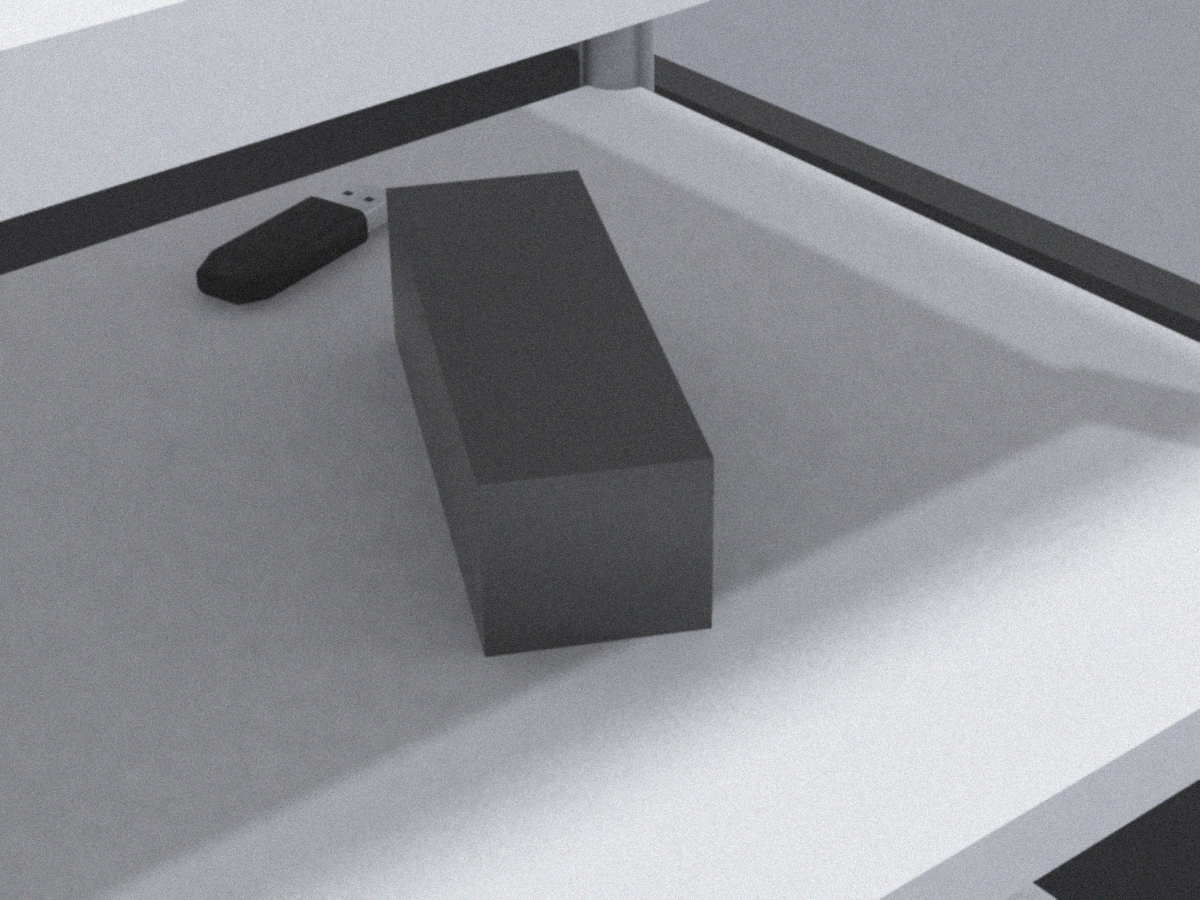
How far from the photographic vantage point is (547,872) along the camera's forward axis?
1.061ft

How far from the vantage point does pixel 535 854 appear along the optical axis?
32.7 cm

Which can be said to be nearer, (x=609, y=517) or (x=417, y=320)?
(x=609, y=517)

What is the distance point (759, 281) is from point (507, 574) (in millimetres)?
128

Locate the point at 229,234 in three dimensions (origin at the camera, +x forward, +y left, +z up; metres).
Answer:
(0.488, 0.072, 0.042)

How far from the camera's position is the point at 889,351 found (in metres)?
0.44

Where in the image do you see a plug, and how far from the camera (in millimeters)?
[292, 244], 467 millimeters

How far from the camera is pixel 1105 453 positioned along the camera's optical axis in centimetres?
41.2

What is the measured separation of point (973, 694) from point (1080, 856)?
56.0 cm

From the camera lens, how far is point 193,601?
1.241ft

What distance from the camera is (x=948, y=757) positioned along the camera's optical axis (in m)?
0.34

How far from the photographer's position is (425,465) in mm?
412

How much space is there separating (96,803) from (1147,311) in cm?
50.9

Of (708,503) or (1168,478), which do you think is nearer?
(708,503)

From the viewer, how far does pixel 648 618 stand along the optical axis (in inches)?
14.45

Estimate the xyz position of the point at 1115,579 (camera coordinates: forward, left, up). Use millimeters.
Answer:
(380, -79, -20)

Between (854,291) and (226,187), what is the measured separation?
790mm

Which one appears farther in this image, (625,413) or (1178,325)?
(1178,325)
